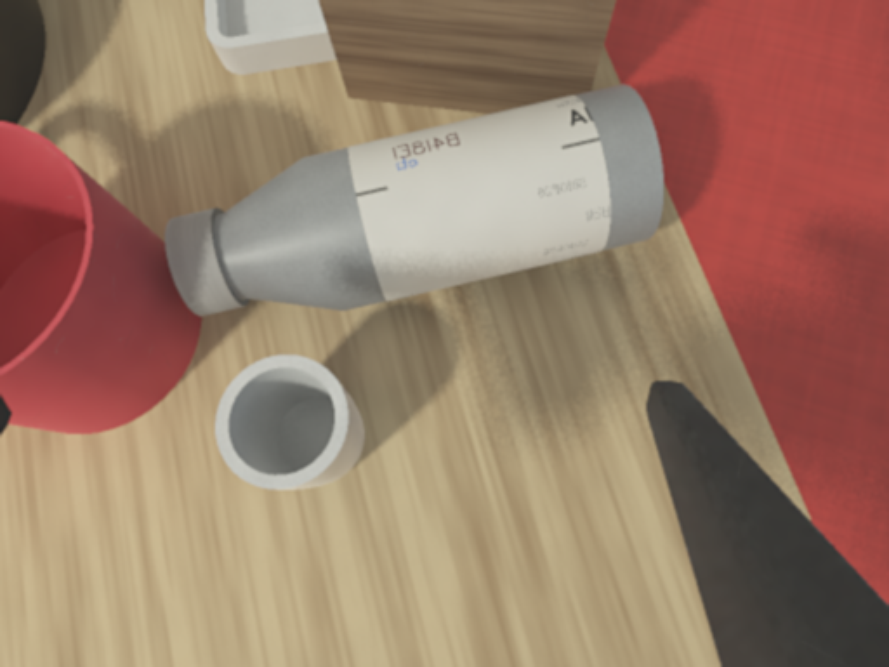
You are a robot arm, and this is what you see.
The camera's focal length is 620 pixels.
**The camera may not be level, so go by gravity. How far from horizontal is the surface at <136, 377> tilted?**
about 89 deg

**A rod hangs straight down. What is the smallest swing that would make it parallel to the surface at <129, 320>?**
about 1 deg

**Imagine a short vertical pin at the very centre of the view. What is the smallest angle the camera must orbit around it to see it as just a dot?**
about 16 deg

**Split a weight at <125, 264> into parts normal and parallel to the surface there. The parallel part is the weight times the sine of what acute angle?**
about 90 deg

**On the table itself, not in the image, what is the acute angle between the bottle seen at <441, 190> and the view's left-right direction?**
about 13 deg

